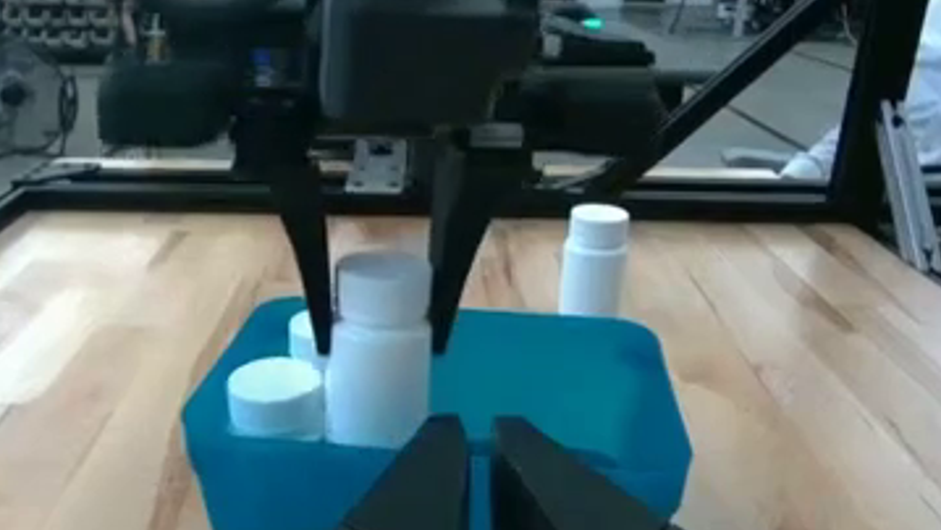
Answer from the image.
Q1. Does the width of the bottle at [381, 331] exceed 8.4 centimeters?
Options: Yes | No
A1. No

Q2. hey, in this photo is the teal-blue basket at [556, 371] on the left or right side of the bottle?
Options: right | left
A2. right

